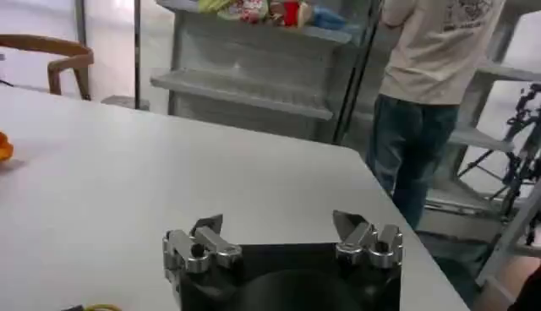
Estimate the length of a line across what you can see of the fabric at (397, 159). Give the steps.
Physical size ≈ 30.0 cm
Edges: (367, 154), (436, 166)
Size in the image = √((436 - 367)² + (166 - 154)²) = 70 px
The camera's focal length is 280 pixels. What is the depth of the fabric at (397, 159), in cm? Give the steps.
Distance = focal length · physical size / size in the image = 280 · 30.0 / 70 = 120.0 cm
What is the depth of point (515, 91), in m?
1.683
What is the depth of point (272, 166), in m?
0.539
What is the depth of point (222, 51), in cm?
162.8
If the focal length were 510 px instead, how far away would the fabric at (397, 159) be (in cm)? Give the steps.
Distance = focal length · physical size / size in the image = 510 · 30.0 / 70 = 218.6 cm
